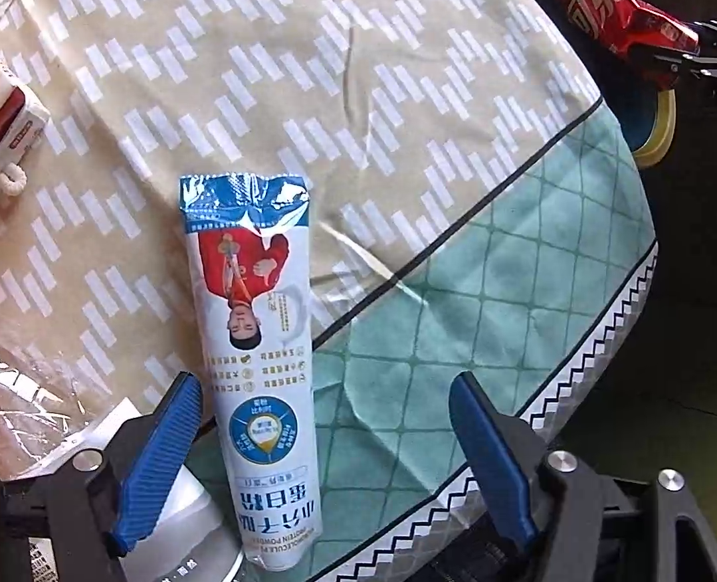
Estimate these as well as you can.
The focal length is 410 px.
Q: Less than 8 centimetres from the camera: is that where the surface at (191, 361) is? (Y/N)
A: N.
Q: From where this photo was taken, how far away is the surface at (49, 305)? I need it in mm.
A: I'd estimate 107 millimetres.
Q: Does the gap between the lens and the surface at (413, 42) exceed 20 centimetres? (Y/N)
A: N.
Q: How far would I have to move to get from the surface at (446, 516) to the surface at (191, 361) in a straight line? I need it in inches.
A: approx 4.9 inches
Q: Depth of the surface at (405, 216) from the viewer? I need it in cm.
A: Its depth is about 14.1 centimetres.
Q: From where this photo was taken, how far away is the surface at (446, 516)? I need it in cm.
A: Maybe 15.6 centimetres.
